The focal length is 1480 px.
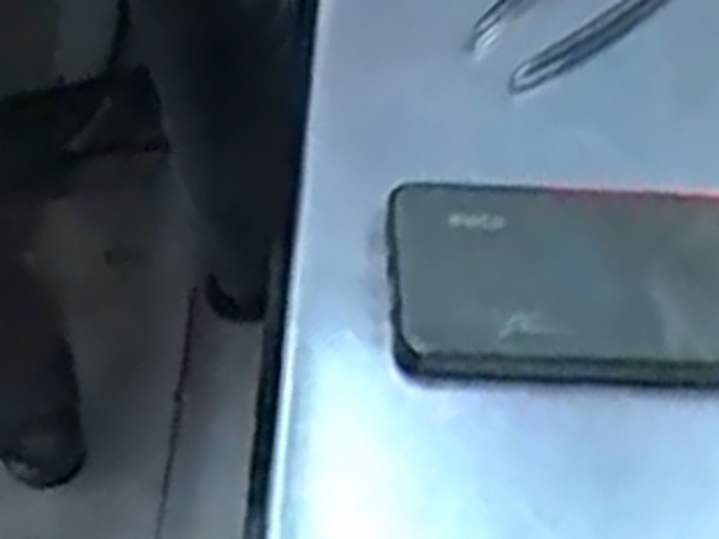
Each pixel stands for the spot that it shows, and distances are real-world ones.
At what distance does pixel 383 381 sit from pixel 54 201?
3.888 feet

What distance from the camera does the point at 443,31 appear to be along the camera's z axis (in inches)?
23.12

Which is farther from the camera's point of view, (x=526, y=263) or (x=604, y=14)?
(x=604, y=14)

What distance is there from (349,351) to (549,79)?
16.2 cm

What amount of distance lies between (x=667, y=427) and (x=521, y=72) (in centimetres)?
16.8

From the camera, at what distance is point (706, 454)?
473mm

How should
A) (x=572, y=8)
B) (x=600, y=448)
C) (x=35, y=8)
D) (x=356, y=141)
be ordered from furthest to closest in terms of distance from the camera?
(x=35, y=8) → (x=572, y=8) → (x=356, y=141) → (x=600, y=448)

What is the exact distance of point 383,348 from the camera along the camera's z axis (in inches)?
19.08

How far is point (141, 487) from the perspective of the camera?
1.291m

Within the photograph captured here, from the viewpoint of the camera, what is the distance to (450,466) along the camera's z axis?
1.514 feet

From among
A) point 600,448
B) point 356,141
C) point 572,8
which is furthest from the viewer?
point 572,8

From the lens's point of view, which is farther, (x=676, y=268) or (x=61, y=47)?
(x=61, y=47)

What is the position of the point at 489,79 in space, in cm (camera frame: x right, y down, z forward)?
(5.0, -7.4, 57.8)

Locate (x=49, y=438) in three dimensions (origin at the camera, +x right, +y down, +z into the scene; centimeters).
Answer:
(-27.0, 14.8, 127.4)

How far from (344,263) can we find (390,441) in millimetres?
68

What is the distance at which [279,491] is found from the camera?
450 mm

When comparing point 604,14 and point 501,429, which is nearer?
point 501,429

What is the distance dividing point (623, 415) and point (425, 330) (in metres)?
0.068

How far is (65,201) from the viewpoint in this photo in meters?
1.603

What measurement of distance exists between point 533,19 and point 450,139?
7.7 cm

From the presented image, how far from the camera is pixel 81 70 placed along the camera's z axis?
1504mm

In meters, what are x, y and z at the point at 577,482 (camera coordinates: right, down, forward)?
(0.066, 0.065, 0.461)

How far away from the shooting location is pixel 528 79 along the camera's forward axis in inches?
22.87
